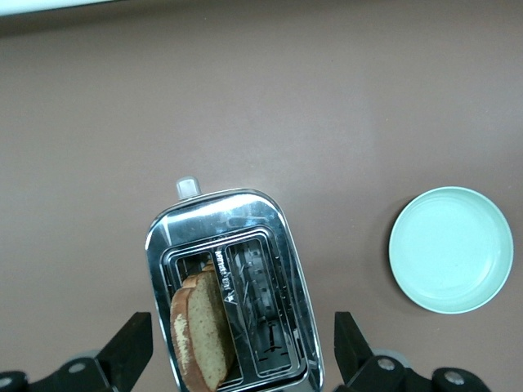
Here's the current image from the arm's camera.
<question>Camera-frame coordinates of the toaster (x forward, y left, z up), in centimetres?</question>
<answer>32.0, 2.9, -3.0</answer>
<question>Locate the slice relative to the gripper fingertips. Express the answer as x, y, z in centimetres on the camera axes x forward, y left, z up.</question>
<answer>12.7, 4.8, -6.2</answer>
